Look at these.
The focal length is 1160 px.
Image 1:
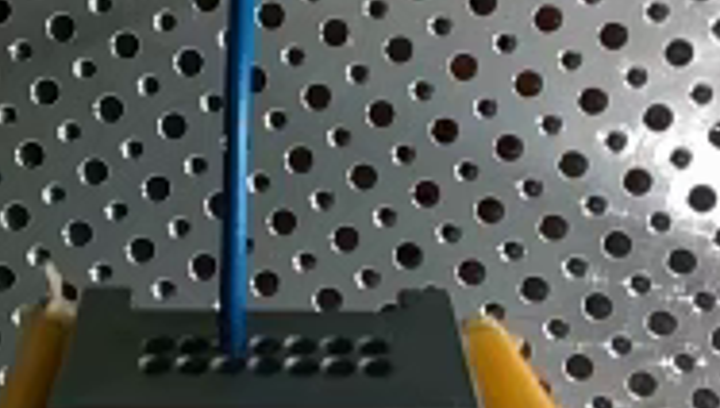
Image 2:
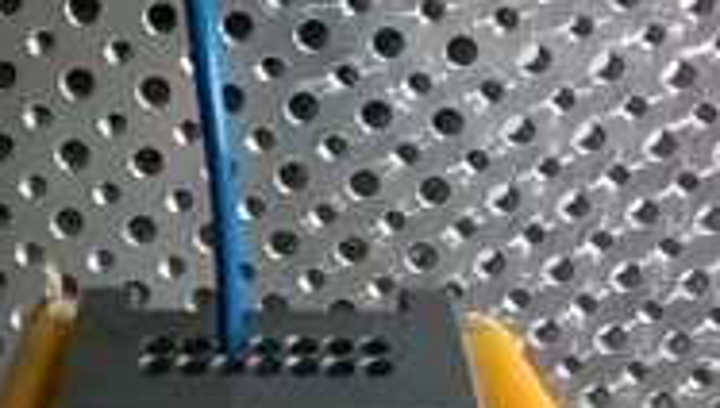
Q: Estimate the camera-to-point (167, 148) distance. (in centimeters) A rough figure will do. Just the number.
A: 31
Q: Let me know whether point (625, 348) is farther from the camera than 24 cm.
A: Yes
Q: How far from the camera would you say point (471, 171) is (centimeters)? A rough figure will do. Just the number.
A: 33
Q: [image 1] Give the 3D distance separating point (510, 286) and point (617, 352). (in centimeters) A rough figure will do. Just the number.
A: 4
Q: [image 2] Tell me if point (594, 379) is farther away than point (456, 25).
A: Yes
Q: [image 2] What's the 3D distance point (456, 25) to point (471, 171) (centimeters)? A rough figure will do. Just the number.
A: 4
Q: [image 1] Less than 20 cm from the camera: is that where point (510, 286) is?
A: No
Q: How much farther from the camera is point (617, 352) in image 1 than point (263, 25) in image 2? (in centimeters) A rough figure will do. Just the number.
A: 7
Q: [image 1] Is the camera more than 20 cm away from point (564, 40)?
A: Yes
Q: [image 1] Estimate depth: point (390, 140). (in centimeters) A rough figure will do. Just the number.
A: 35
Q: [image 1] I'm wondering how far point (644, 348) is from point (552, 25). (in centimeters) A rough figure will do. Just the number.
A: 10
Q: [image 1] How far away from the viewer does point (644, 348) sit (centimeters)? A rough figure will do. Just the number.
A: 37
